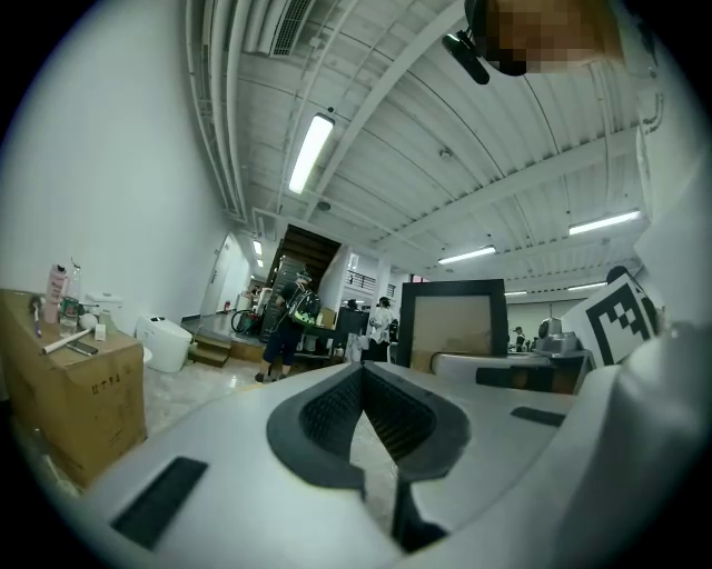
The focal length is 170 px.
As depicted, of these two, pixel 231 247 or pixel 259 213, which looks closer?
pixel 259 213

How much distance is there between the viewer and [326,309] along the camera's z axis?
10.443 feet

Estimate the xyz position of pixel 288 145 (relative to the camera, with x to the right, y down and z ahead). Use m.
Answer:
(-0.857, -1.671, 1.617)

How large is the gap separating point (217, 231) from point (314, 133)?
2879 millimetres

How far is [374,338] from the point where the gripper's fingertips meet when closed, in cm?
279.7

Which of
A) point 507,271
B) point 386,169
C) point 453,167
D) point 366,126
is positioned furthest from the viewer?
point 507,271

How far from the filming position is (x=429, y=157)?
1523mm

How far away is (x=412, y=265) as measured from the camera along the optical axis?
170.54 inches

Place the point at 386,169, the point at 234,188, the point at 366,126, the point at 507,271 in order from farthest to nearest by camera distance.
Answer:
1. the point at 507,271
2. the point at 234,188
3. the point at 386,169
4. the point at 366,126

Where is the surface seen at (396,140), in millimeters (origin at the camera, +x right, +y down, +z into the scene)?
(386, -1478, 1423)

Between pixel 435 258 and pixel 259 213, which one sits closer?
pixel 259 213

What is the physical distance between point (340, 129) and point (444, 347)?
2089 millimetres

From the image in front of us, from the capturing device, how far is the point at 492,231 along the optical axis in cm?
240.4

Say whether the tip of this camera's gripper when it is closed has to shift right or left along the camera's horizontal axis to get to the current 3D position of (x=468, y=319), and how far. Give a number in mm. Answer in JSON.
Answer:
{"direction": "right", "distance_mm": 103}

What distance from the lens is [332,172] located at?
6.016 feet

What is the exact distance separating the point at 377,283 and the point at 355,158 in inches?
104.50

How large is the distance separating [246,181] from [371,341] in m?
3.464

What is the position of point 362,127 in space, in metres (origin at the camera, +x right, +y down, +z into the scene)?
(0.025, -1.428, 1.220)

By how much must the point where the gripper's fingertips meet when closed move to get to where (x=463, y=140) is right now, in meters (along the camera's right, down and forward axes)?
(1.021, -1.463, 1.100)

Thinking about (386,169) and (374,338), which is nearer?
(386,169)

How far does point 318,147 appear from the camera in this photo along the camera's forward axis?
1322 mm

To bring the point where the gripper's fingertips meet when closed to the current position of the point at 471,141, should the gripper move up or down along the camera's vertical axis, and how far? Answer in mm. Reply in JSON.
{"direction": "up", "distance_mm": 1453}

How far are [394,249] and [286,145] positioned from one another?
2.999 metres

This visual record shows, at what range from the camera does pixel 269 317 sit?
2.808 meters

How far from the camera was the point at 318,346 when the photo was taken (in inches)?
130.01

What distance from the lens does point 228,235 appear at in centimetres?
333.1

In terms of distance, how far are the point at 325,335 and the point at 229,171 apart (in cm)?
280.2
